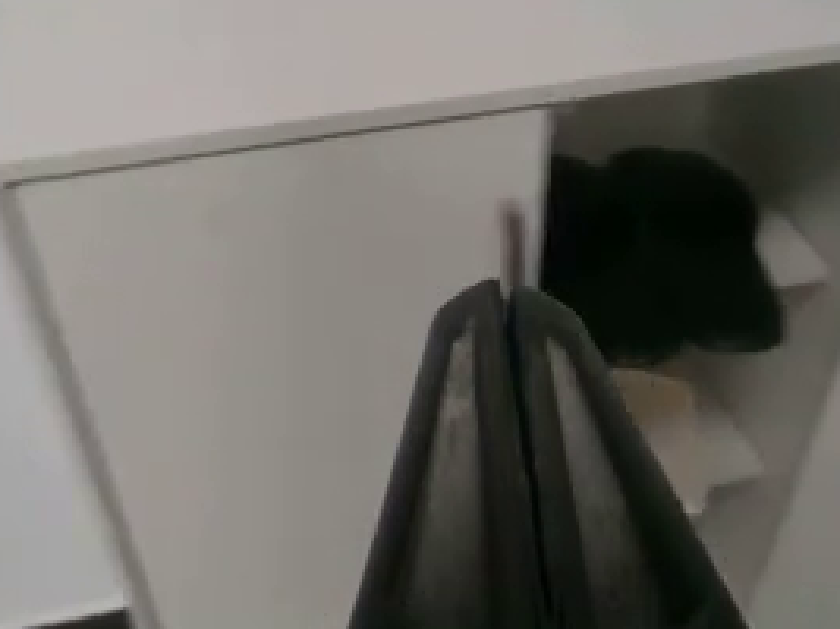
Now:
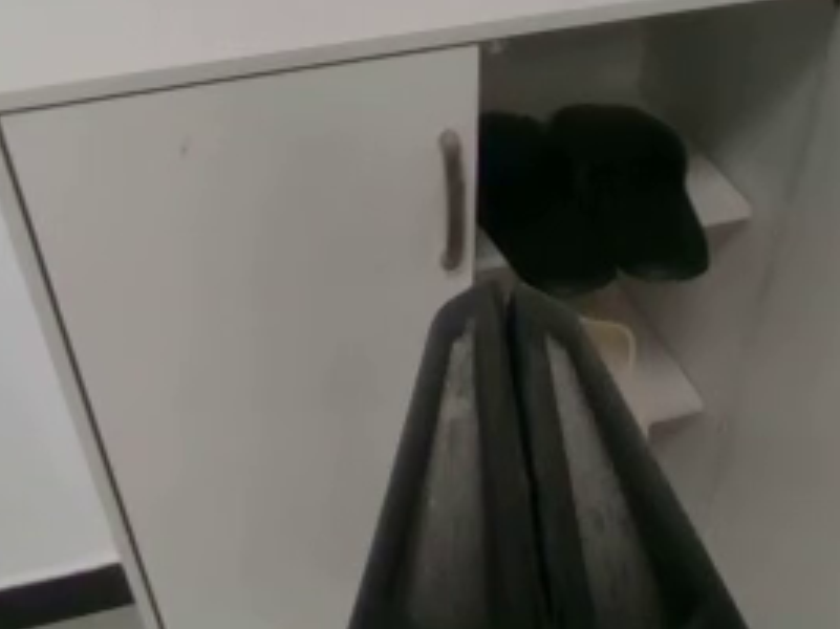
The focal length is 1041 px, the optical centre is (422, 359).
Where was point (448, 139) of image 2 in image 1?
[510, 209]
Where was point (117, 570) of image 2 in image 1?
[123, 616]
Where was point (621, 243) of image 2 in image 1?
[688, 309]
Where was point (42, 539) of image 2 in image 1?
[60, 581]
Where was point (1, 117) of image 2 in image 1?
[16, 187]
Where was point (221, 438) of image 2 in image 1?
[249, 517]
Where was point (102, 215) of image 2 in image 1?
[123, 290]
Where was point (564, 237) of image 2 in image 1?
[626, 300]
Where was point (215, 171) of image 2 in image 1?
[250, 242]
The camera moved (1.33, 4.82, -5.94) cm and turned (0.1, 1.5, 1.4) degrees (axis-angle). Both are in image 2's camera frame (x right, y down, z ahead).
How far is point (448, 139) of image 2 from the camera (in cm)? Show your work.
In image 1: (510, 209)
Lens distortion: small
With the camera's turn undone = (510, 209) rotated by (-0.1, -1.5, -1.4) degrees = (479, 209)
Disparity in y = 209 − 139 = 70 px
Pixels from centre = 209 − 359 = -150 px
Depth = (focal length × move down − pixels from centre × move ahead) / disparity = (1041 × 4.82 − (-150) × (-5.94)) / 70 = (5017.62 − 891) / 70 = 4126.62 / 70 = 59.0 cm
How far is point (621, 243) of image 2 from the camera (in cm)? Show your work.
In image 1: (688, 309)
Lens distortion: small
With the camera's turn undone = (688, 309) rotated by (-0.1, -1.5, -1.4) degrees = (658, 305)
Disparity in y = 305 − 243 = 62 px
Pixels from centre = 305 − 359 = -54 px
Depth = (focal length × move down − pixels from centre × move ahead) / disparity = (1041 × 4.82 − (-54) × (-5.94)) / 62 = (5017.62 − 320.76) / 62 = 4696.86 / 62 = 75.8 cm
